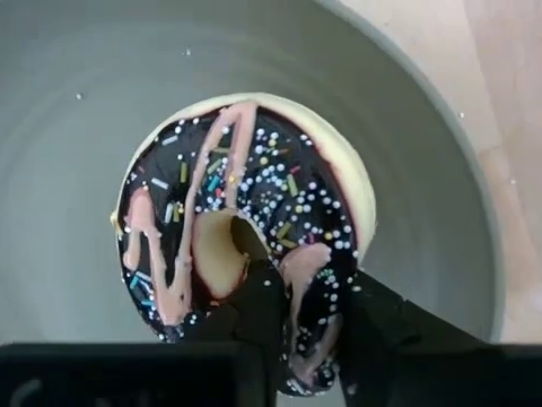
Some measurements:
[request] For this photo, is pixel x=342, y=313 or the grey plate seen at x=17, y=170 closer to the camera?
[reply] pixel x=342, y=313
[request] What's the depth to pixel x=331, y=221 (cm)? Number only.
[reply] 8.2
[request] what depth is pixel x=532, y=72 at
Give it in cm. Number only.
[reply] 11.0
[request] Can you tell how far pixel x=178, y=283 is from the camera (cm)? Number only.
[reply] 9.5
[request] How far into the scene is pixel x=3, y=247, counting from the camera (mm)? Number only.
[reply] 136
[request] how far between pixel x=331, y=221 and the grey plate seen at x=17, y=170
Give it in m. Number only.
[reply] 0.116
